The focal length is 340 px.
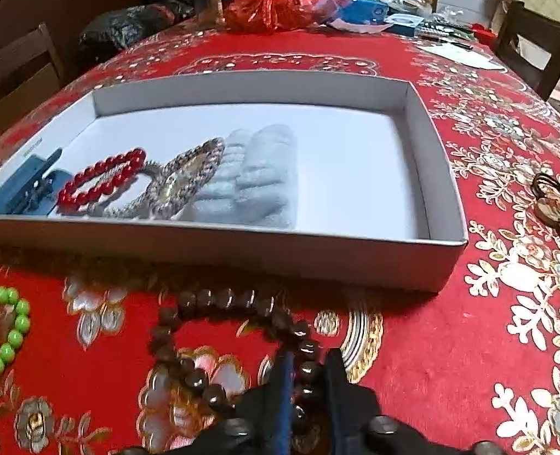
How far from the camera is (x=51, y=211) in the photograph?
0.691 feet

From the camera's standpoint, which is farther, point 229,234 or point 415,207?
point 415,207

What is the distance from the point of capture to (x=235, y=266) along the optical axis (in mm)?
156

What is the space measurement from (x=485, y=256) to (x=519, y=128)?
0.24m

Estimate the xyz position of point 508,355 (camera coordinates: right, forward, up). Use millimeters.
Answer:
(102, 118, -54)

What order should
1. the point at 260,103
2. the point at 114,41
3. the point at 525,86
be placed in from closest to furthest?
1. the point at 260,103
2. the point at 525,86
3. the point at 114,41

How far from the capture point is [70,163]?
10.44 inches

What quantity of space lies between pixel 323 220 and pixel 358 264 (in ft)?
0.16

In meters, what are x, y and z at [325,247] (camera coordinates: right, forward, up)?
(0.018, 0.134, -0.008)

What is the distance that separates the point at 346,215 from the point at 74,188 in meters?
0.20

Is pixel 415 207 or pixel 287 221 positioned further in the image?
pixel 415 207

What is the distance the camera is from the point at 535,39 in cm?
53.8

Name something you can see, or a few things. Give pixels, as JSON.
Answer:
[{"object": "dark brown bead bracelet", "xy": [210, 304]}]

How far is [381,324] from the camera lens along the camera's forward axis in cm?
13.6

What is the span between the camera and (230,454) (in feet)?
0.21

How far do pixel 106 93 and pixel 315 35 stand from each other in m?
0.43

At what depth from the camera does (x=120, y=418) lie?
0.11 meters

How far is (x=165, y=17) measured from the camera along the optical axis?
91.5 cm
